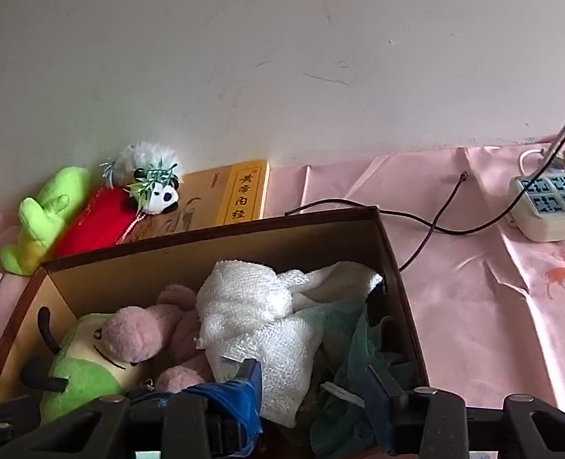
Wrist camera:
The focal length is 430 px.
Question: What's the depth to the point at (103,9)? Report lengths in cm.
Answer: 51.0 cm

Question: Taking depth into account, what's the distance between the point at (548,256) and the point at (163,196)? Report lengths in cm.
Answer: 48.8 cm

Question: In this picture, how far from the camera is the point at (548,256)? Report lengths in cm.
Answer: 40.6 cm

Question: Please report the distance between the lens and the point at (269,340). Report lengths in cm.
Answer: 27.0 cm

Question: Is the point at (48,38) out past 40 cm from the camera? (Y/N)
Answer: Y

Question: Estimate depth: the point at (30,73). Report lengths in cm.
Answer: 56.1 cm

